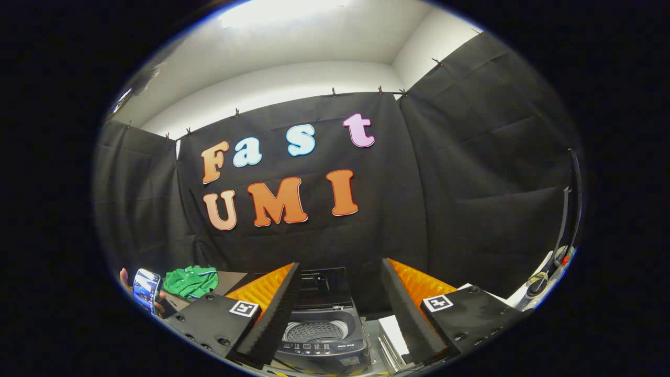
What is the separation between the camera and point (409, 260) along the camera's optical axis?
111.6 centimetres

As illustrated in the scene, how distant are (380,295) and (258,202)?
125.0 cm

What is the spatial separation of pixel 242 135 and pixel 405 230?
1.52 metres

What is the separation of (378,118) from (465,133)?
675 mm

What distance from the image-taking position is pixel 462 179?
2.844ft

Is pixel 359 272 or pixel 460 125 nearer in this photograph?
pixel 460 125

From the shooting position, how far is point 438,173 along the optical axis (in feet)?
3.40

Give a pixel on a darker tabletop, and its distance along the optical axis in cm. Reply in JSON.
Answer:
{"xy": [230, 280], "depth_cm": 53.5}

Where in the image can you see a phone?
(145, 289)

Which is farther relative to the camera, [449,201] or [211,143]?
[211,143]

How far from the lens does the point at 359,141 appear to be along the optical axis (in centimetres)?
116.7

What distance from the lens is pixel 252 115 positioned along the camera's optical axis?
1.19 meters

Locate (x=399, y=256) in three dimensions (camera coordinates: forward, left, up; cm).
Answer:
(111.8, -43.6, -50.3)

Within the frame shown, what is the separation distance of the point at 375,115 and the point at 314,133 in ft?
1.65

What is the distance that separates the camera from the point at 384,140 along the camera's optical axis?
117.4 centimetres

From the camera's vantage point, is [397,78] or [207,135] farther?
[397,78]

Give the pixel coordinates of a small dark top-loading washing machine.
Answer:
(322,340)

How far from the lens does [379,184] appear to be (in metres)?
1.14

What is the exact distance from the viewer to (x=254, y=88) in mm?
1234

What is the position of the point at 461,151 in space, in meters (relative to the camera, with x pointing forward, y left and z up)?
(0.847, -0.772, 0.318)
